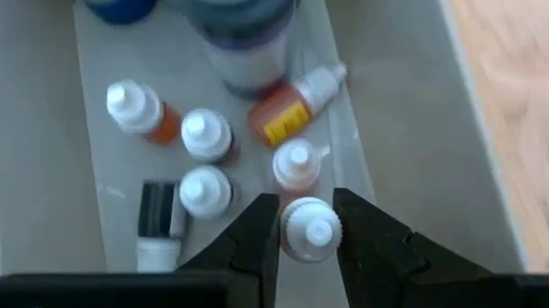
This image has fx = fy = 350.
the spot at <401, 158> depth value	13 centimetres
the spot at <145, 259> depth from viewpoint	15 centimetres
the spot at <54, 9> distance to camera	16 centimetres
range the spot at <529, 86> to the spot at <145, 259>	19 centimetres
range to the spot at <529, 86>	17 centimetres
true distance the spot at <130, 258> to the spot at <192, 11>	11 centimetres
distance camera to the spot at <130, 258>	16 centimetres
